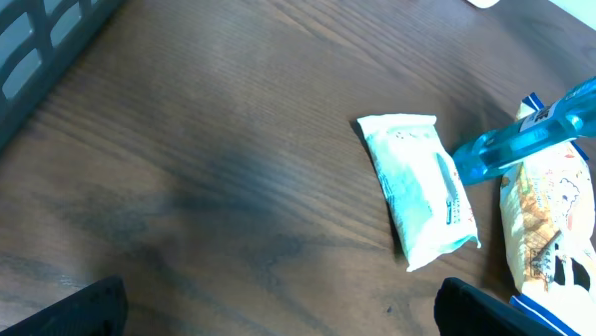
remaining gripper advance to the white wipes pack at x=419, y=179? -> 5.6 inches
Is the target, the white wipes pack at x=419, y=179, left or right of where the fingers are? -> Right
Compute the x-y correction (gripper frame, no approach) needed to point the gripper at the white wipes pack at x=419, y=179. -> Right: 4.1 inches and down: 1.2 inches
